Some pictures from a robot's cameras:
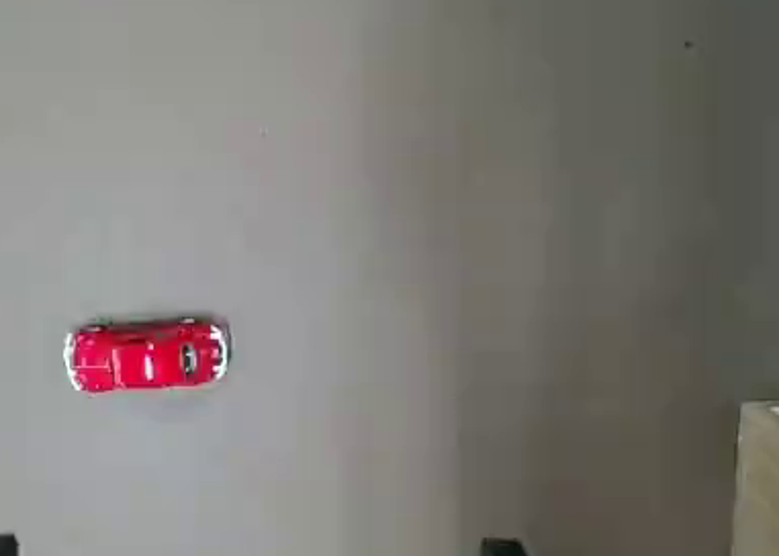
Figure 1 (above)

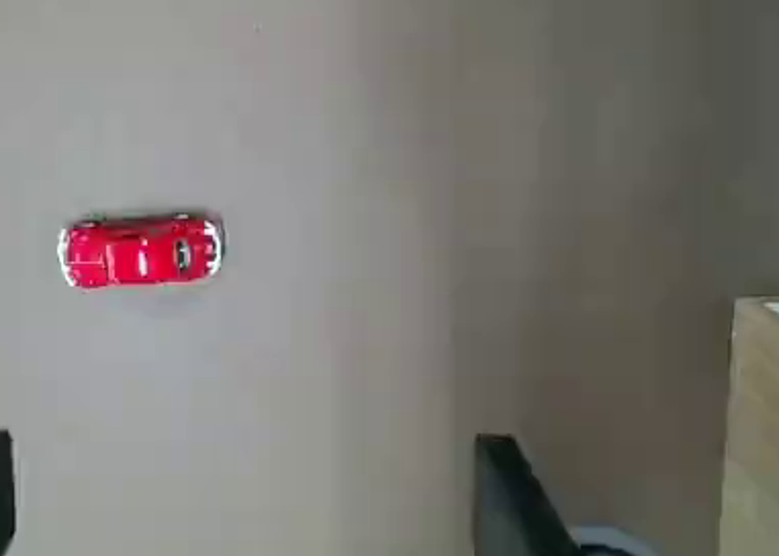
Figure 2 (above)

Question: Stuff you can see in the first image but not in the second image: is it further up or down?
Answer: up

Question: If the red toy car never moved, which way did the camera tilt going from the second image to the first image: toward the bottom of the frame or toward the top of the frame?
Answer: toward the top of the frame

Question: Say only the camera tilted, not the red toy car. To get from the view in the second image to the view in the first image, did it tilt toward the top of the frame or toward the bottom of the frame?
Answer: toward the top of the frame

